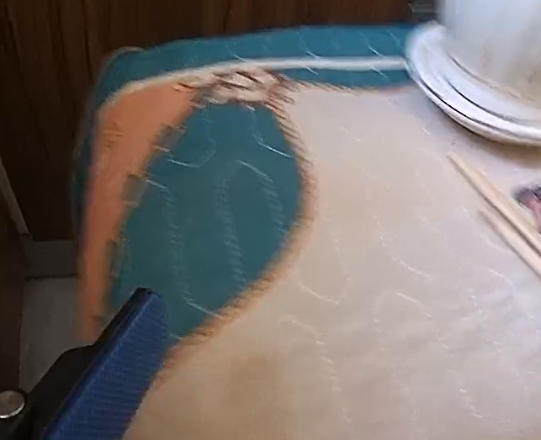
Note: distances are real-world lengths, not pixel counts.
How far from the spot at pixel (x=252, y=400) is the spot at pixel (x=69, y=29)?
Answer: 17.1 inches or so.
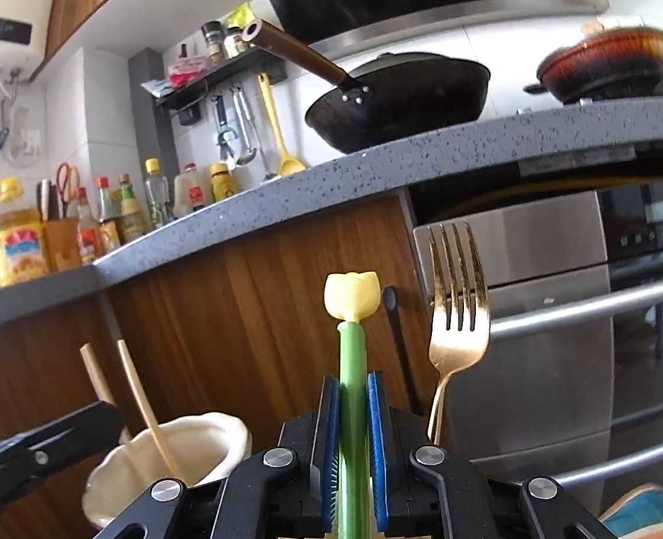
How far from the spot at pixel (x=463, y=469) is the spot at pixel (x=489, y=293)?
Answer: 12.1 inches or so.
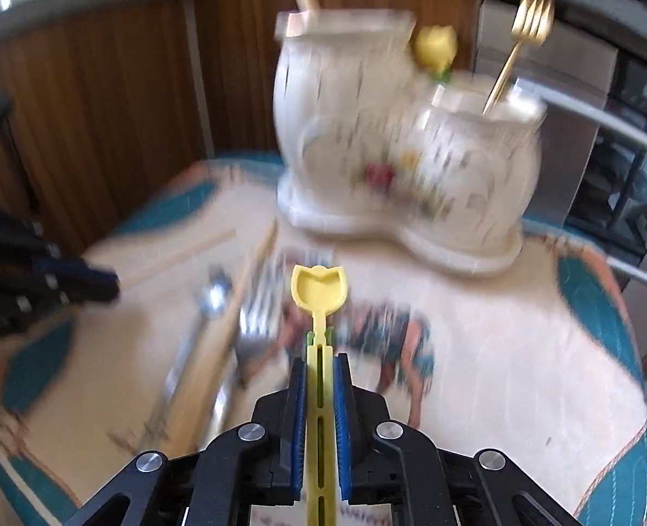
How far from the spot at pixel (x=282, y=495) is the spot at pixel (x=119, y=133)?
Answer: 21.3 inches or so.
